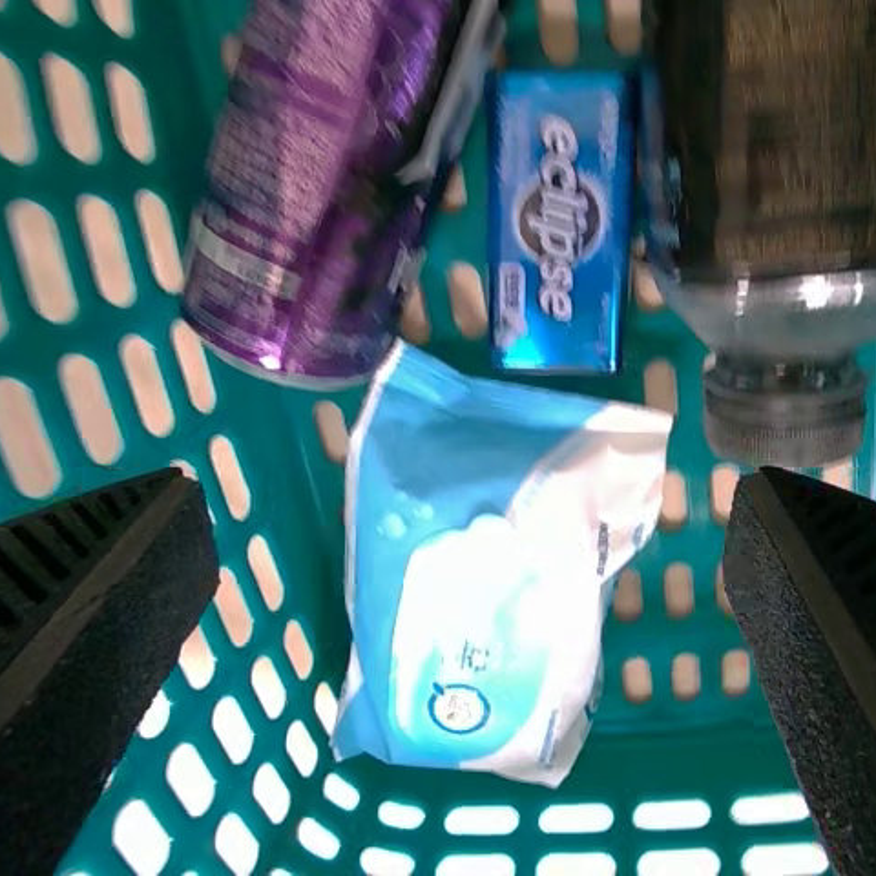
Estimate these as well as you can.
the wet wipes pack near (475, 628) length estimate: 4.7 inches
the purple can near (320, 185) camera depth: 6.2 inches
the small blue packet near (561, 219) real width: 1.5 inches
